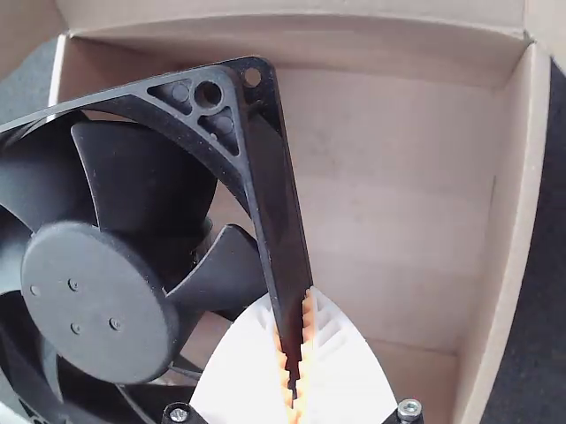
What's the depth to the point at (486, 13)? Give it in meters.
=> The camera is 0.107 m from the point at (486, 13).
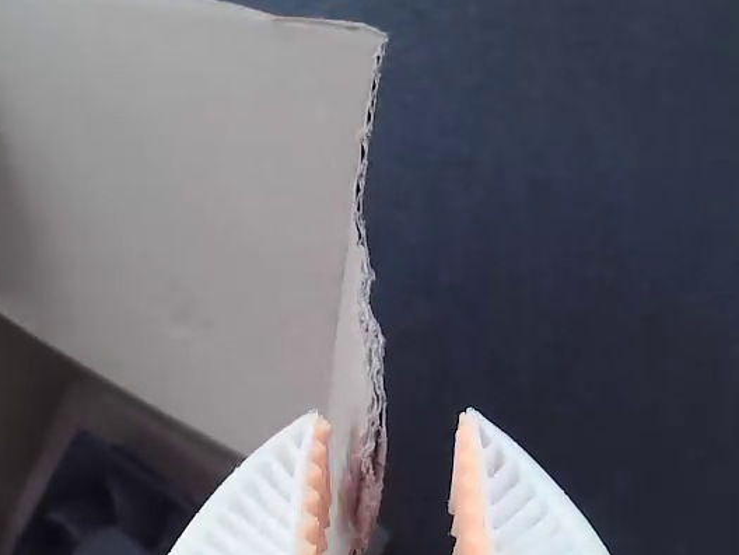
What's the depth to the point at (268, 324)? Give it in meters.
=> The camera is 0.202 m from the point at (268, 324).
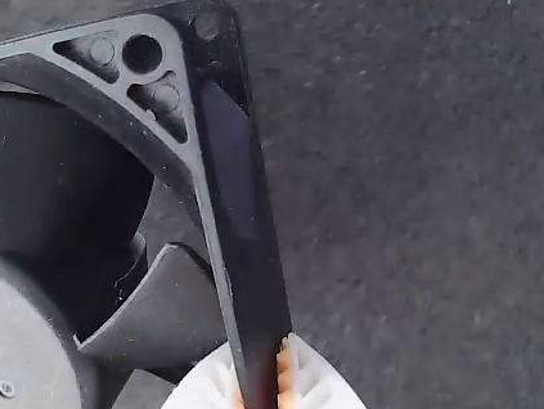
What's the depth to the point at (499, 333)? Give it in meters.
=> The camera is 0.183 m from the point at (499, 333).
